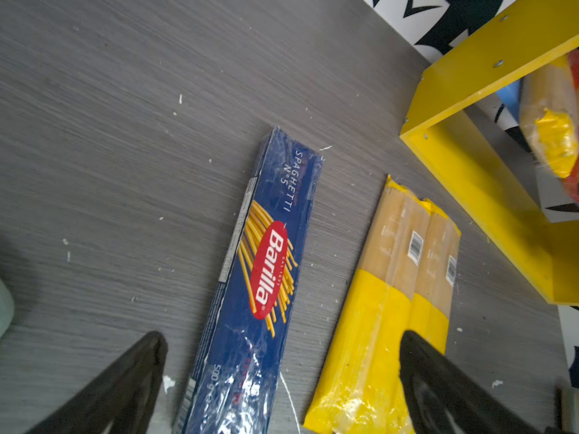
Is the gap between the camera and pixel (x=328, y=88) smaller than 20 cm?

No.

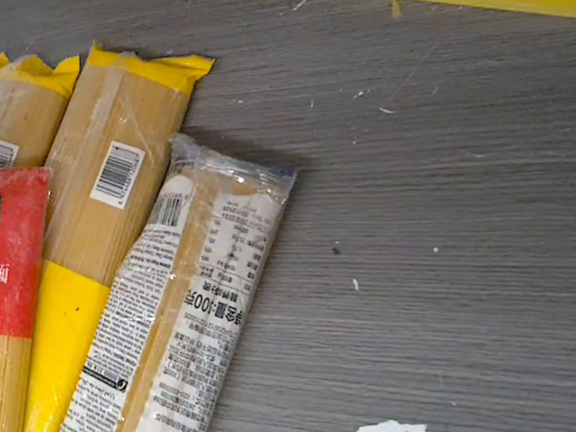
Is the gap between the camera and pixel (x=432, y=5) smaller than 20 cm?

No.

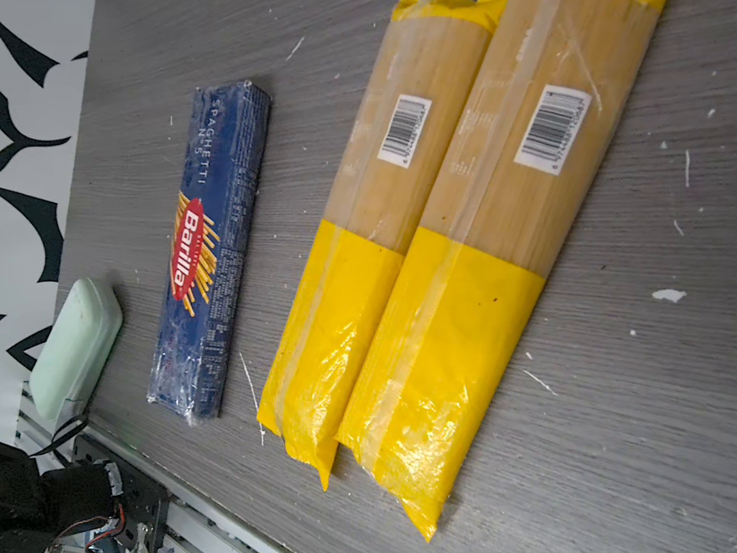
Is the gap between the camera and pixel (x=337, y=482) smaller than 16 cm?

No.

